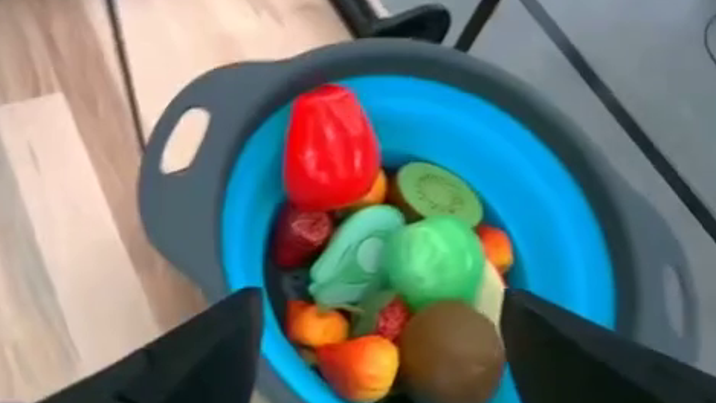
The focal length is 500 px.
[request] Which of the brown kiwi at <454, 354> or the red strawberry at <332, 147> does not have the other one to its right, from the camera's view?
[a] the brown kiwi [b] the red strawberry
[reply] [a]
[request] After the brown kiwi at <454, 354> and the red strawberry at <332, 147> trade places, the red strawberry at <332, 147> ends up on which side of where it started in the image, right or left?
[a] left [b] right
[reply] [b]
